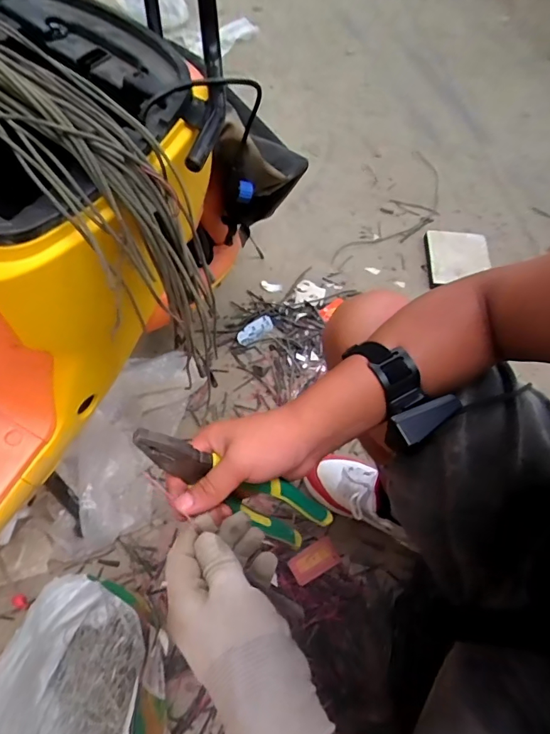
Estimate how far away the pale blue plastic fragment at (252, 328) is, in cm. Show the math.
Endpoints: (237, 342), (272, 320)
Physical size: about 9.5 cm
Size in pixels = sqrt((272 - 237)^2 + (342 - 320)^2) = 41 px
Focal length: about 460 px
Depth = focal length * physical size / size in pixels = 460 * 9.5 / 41 = 106.6 cm
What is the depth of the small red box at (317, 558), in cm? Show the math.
Endpoints: (292, 574), (335, 548)
Physical size: about 8.7 cm
Size in pixels = sqrt((335 - 292)^2 + (574 - 548)^2) = 50 px
Depth = focal length * physical size / size in pixels = 460 * 8.7 / 50 = 80.0 cm
